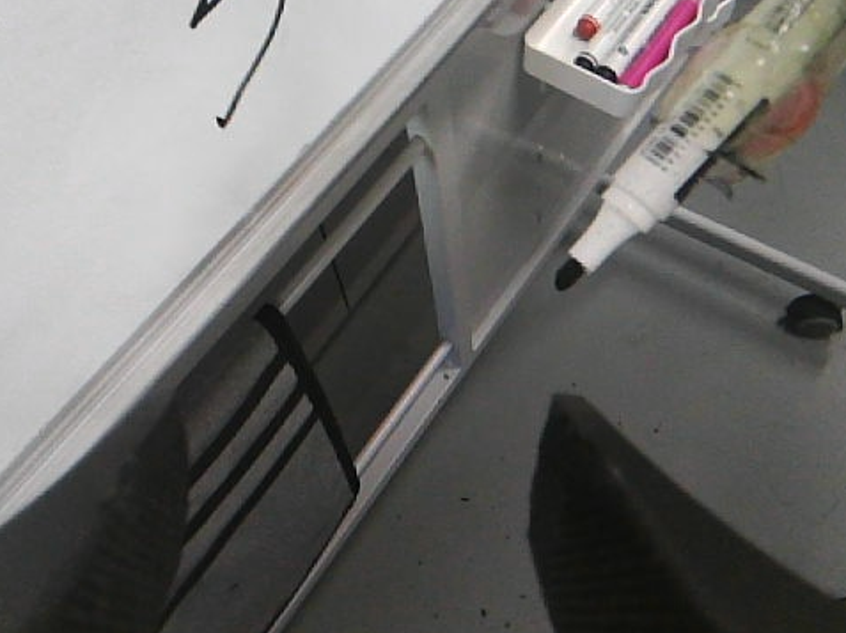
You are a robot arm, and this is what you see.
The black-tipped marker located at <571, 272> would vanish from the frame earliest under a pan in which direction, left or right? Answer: Left.
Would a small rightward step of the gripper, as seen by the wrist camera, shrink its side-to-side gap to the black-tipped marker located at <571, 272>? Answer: Yes.
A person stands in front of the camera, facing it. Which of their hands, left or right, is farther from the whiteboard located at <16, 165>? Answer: Left.
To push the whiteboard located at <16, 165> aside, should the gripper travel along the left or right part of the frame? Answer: Left.
